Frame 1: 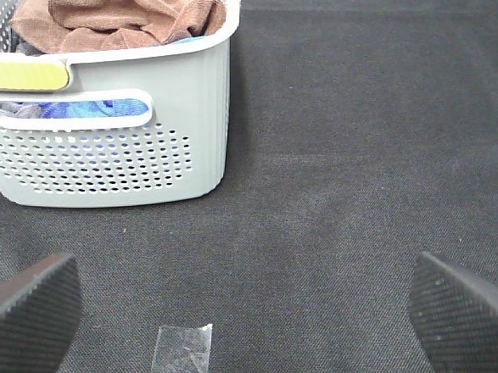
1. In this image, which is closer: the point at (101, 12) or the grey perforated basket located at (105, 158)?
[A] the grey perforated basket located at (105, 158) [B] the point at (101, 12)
[A]
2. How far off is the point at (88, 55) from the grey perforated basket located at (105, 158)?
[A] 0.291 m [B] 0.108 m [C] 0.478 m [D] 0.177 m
[B]
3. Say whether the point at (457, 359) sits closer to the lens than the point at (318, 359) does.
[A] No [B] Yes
[B]
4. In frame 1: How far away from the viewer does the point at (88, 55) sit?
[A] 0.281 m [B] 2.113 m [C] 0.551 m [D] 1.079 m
[A]
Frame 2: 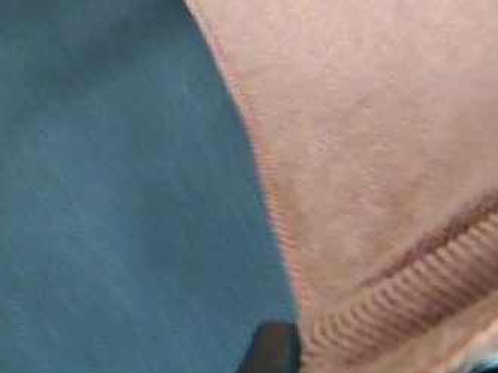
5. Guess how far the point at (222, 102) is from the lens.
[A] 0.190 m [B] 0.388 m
[B]
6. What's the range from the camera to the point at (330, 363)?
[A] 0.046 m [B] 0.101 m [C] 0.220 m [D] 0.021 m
[B]
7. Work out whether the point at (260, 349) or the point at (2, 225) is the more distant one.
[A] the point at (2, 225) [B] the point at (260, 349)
[A]
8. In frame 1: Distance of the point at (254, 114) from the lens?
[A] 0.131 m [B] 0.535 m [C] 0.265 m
[B]
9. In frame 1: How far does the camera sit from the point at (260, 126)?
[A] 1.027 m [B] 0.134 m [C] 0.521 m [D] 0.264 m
[C]
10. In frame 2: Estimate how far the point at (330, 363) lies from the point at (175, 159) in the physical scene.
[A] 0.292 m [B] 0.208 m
[A]
